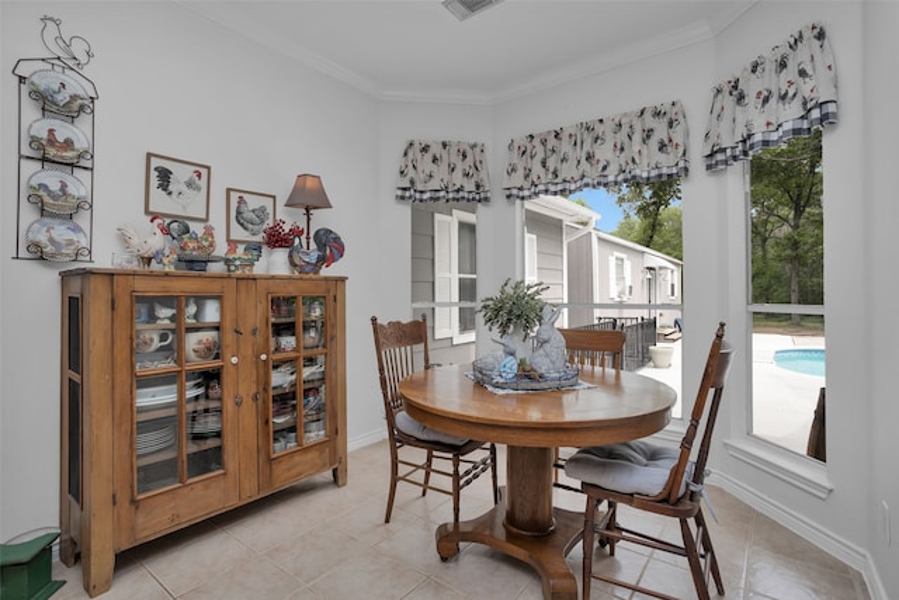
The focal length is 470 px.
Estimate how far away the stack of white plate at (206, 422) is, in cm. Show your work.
Edge pixels: (186, 424), (222, 424)
Actual span ≈ 17.3 cm
Span in pixels = 222 - 186 = 36 px
Distance from the camera = focal length × actual span / span in pixels = 470 × 17.3 / 36 = 225.9 cm
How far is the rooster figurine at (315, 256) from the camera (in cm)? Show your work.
Edge pixels: (293, 268), (340, 237)
Actual span ≈ 37.3 cm
Span in pixels = √((340 - 293)² + (268 - 237)²) = 56 px
Distance from the camera = focal length × actual span / span in pixels = 470 × 37.3 / 56 = 313.1 cm
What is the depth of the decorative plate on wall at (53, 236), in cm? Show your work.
Edge pixels: (24, 239), (89, 239)
Actual span ≈ 29.3 cm
Span in pixels = 89 - 24 = 65 px
Distance from the camera = focal length × actual span / span in pixels = 470 × 29.3 / 65 = 211.9 cm
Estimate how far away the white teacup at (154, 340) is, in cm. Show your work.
Edge pixels: (134, 338), (173, 338)
Actual span ≈ 17.4 cm
Span in pixels = 173 - 134 = 39 px
Distance from the camera = focal length × actual span / span in pixels = 470 × 17.4 / 39 = 209.7 cm
